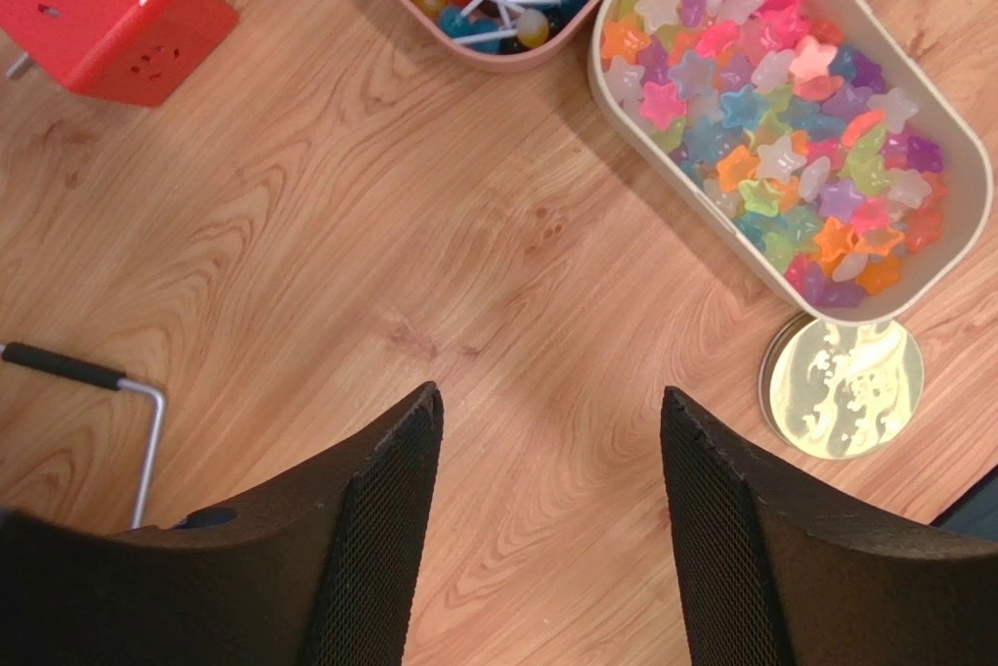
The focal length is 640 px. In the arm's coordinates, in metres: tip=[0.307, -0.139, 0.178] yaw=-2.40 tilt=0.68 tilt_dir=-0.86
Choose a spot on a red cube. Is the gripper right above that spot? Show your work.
Red cube: at (103, 21)
Going straight down, the gripper lands at: (544, 291)
Gap right in the image ~ -0.163 m
Gap up in the image ~ 0.110 m
Image right, in the arm's axes = (cos(yaw), sin(yaw)) = (cos(-2.40), sin(-2.40)) = (-0.737, -0.675)
Image up, in the arm's axes = (-sin(yaw), cos(yaw)) = (0.675, -0.737)
Move = gap right * image right + gap up * image up = -0.163 * (-0.737, -0.675) + 0.110 * (0.675, -0.737) = (0.194, 0.029) m
Target = tip + move = (0.307, -0.139) + (0.194, 0.029) = (0.501, -0.110) m
Length of the move = sqrt(0.194**2 + 0.029**2) = 0.196 m
Lined up (within 0.02 m)? 0.196 >= 0.02, so no
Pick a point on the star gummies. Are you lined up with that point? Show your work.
Star gummies: at (786, 123)
Going straight down, the gripper lands at: (544, 291)
Gap right in the image ~ 0.108 m
Gap up in the image ~ 0.081 m
Image right, in the arm's axes = (cos(yaw), sin(yaw)) = (cos(-2.40), sin(-2.40)) = (-0.737, -0.675)
Image up, in the arm's axes = (-sin(yaw), cos(yaw)) = (0.675, -0.737)
Move = gap right * image right + gap up * image up = 0.108 * (-0.737, -0.675) + 0.081 * (0.675, -0.737) = (-0.025, -0.133) m
Target = tip + move = (0.307, -0.139) + (-0.025, -0.133) = (0.282, -0.272) m
Length of the move = sqrt((-0.025)**2 + (-0.133)**2) = 0.135 m
Lined up (within 0.02 m)? 0.135 >= 0.02, so no
